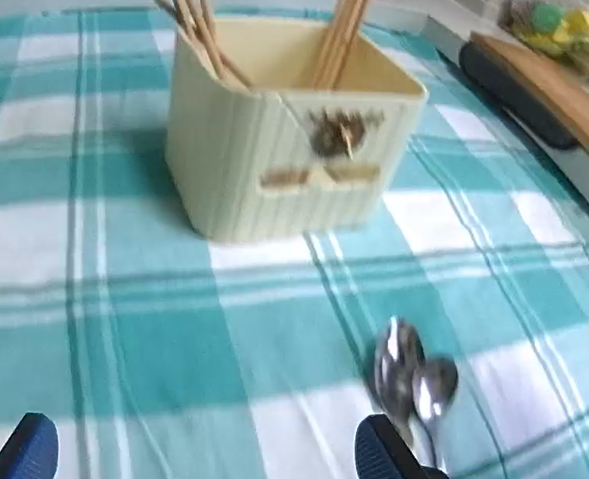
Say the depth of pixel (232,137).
27.5 cm.
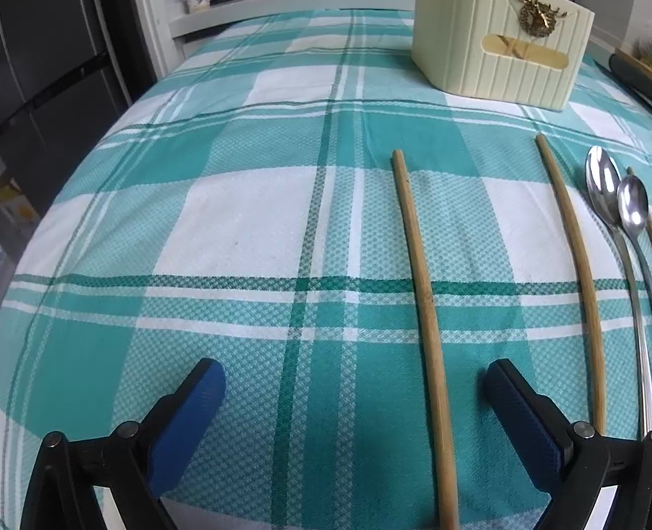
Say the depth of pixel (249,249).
14.3 cm.
